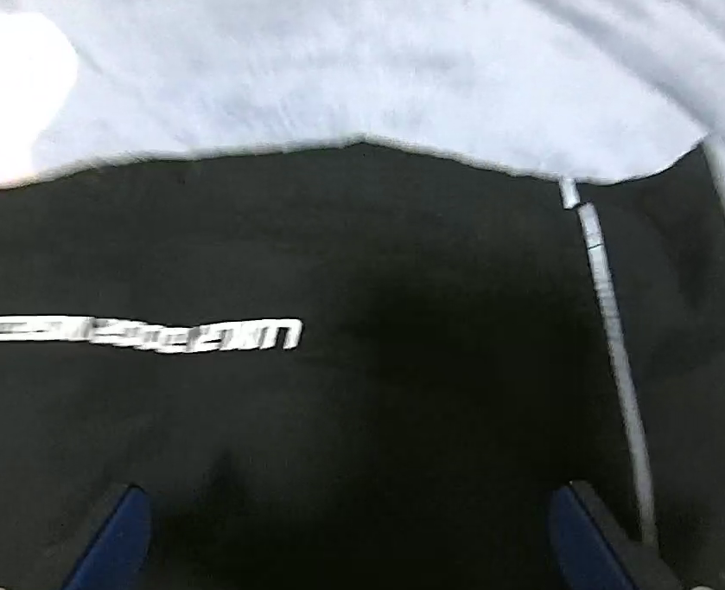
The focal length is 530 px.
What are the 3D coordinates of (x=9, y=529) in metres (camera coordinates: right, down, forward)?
(-0.126, 0.079, 0.146)

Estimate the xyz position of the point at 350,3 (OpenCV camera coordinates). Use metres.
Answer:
(-0.006, -0.166, 0.272)

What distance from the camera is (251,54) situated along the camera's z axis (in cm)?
26.4

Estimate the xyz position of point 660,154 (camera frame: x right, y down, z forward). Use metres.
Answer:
(0.148, -0.074, 0.232)

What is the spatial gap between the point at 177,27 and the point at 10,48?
139 millimetres

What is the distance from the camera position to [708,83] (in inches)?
9.70

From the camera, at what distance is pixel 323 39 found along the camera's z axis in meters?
0.263

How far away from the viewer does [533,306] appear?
0.624 feet

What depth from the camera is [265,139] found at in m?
0.245

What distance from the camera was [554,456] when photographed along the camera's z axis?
164 mm

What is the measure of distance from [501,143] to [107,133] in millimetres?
201

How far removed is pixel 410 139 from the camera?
0.785 feet

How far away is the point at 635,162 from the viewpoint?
23.1 centimetres

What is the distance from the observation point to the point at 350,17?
0.268m
